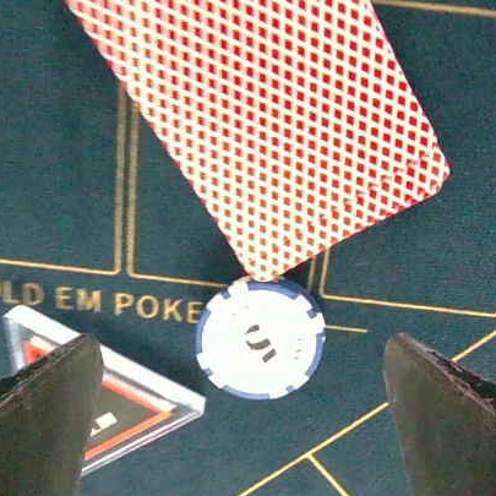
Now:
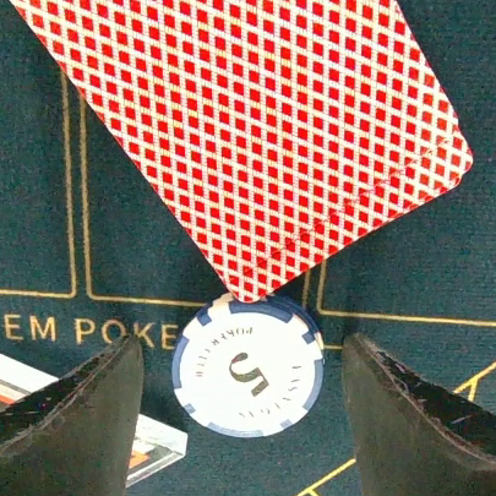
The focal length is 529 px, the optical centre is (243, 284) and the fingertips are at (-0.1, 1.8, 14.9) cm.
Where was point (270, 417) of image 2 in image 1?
[276, 382]
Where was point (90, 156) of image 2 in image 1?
[139, 157]
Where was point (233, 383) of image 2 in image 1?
[247, 350]
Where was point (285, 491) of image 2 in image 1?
[287, 454]
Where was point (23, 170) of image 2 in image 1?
[83, 168]
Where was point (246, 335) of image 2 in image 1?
[259, 309]
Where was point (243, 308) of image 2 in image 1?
[258, 286]
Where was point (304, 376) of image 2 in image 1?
[306, 347]
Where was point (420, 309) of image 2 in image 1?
[407, 297]
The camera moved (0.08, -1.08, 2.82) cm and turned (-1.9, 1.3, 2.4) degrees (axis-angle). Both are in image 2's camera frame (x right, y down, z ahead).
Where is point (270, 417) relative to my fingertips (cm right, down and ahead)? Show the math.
Match in image 1: (276, 382)
Lens distortion: small
With the camera's turn undone = (276, 382) rotated by (1.9, -1.3, -2.4) degrees = (267, 363)
Shift in y = 363 - 417 = -54 px
Pixels from centre = 363 - 284 = 79 px
Depth = (focal length · move down - pixels from centre · move ahead) / shift = (529 · (-1.08) - 79 · 2.82) / (-54) = (-571.32 - 222.78) / (-54) = -794.1 / (-54) = 14.7 cm
Right of the camera = (x - centre x) · depth / focal length = (270 - 243) · 14.7 / 529 = 0.8 cm
Down from the camera = (y - centre y) · depth / focal length = (417 - 284) · 14.7 / 529 = 3.7 cm
From the fingertips = (right, down, depth) - fingertips = (0.8, 3.7, 14.7) - (-0.1, 1.8, 14.9) = (0.9, 1.9, -0.2) cm
Is that point where the fingertips would close? maybe
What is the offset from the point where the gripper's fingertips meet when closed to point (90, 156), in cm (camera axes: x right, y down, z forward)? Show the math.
Match in image 1: (139, 157)
Lens distortion: small
With the camera's turn undone = (139, 157) rotated by (1.9, -1.3, -2.4) degrees = (120, 142)
Shift in x = 120 - 90 = 30 px
Pixels from centre = 120 - 243 = -123 px
Depth = (focal length · move right - pixels from centre · move ahead) / shift = (529 · 0.08 - (-123) · 2.82) / 30 = (42.32 - (-346.86)) / 30 = 389.18 / 30 = 13.0 cm
Right of the camera = (x - centre x) · depth / focal length = (90 - 243) · 13.0 / 529 = -3.8 cm
Down from the camera = (y - centre y) · depth / focal length = (156 - 284) · 13.0 / 529 = -3.1 cm
From the fingertips = (right, down, depth) - fingertips = (-3.8, -3.1, 13.0) - (-0.1, 1.8, 14.9) = (-3.7, -4.9, -1.9) cm
Is that point where the fingertips would close? no
